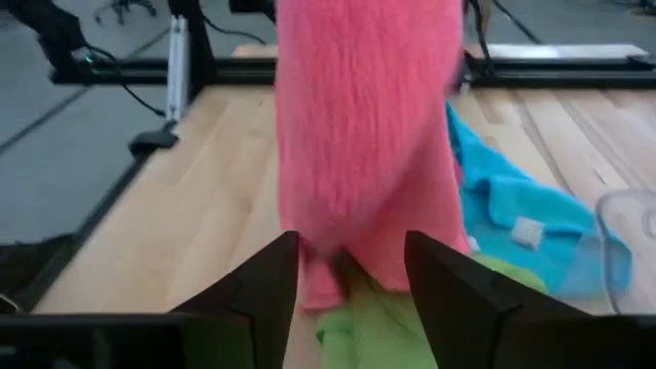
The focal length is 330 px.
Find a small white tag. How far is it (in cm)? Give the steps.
Position in the image: (527, 231)
Opposite edges: (523, 245), (531, 220)
Span in pixels = √((531 - 523)² + (245 - 220)²) = 26 px
Actual span ≈ 2.3 cm
Distance from the camera = focal length × actual span / span in pixels = 330 × 2.3 / 26 = 29.2 cm
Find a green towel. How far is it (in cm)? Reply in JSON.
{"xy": [370, 332], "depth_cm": 20.4}
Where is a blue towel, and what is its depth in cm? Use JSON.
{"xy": [502, 196], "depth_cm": 29.7}
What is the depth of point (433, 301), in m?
0.085
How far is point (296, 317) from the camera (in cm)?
25.2
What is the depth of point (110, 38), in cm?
326.2
